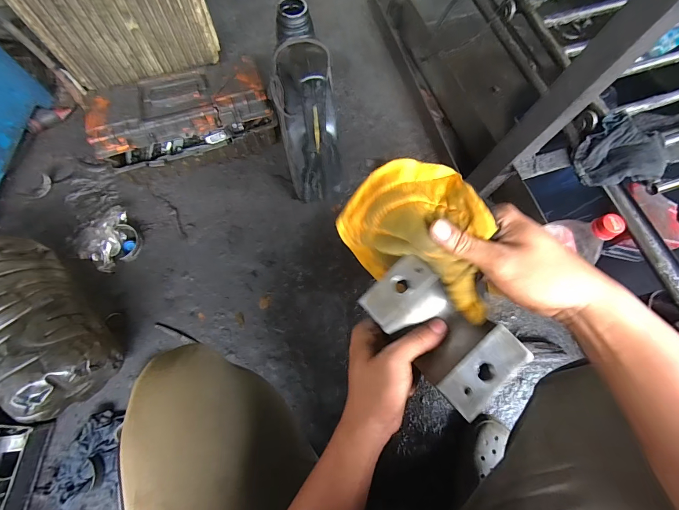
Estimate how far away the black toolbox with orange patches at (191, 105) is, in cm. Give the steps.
Edges: (84, 132), (266, 88)
True size ≈ 43.3 cm
Size in pixels = sqrt((266 - 84)^2 + (132 - 88)^2) = 187 px
Focal length ≈ 320 px
Depth = focal length * true size / size in pixels = 320 * 43.3 / 187 = 74.1 cm
